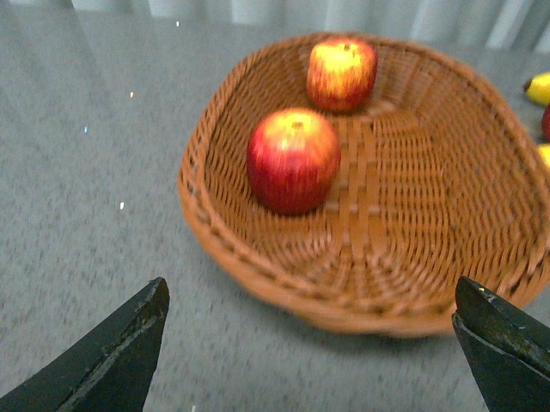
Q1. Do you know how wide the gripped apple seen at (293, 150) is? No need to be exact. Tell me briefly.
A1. To fit around the gripped apple seen at (293, 150), the fingers should spread 7cm.

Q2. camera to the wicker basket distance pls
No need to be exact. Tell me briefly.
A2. From where the picture was taken, the wicker basket is about 28cm away.

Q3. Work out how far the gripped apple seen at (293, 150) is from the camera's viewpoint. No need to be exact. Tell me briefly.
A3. The estimated depth of the gripped apple seen at (293, 150) from the camera is 23cm.

